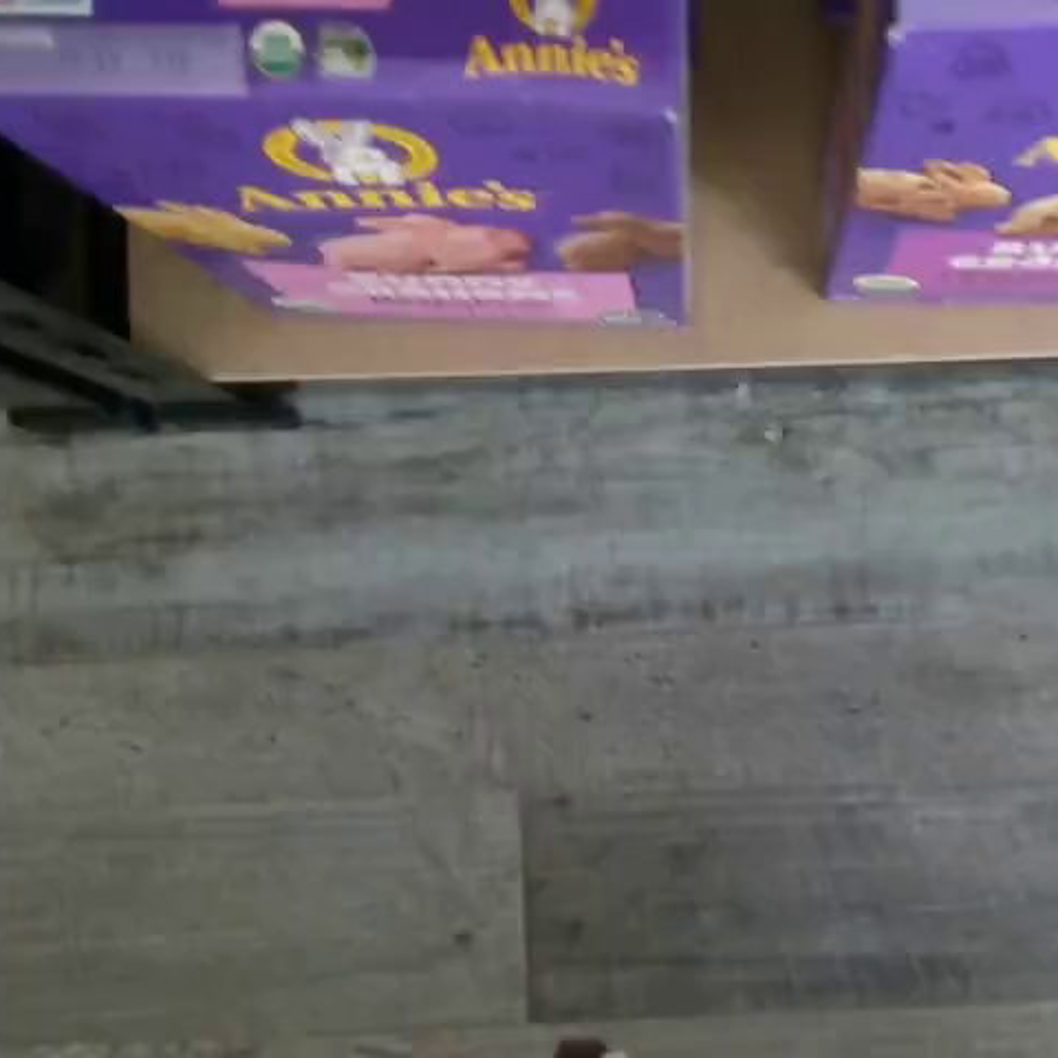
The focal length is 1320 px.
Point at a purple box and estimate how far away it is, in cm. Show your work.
Position in the image: (422, 159)
Opposite edges: (47, 162), (684, 162)
Size in pixels = 684 − 47 = 637 px
Actual size ≈ 13.4 cm
Depth = focal length × actual size ÷ size in pixels = 1320 × 13.4 ÷ 637 = 27.8 cm
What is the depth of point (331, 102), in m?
0.249
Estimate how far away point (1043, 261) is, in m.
0.389
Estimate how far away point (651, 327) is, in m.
0.441
